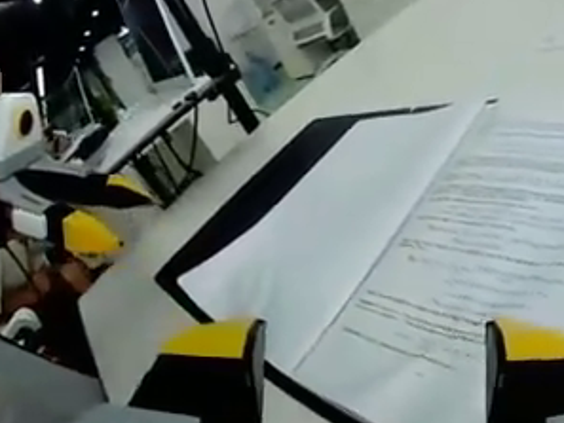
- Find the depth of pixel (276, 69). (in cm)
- 399.2 cm.
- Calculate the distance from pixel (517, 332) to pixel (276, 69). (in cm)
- 418.4 cm.
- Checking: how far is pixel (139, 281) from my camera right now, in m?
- 0.486 m.
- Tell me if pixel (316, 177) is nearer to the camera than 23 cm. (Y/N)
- N.
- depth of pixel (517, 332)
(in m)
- 0.088 m.
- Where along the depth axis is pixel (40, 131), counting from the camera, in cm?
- 32.8 cm.
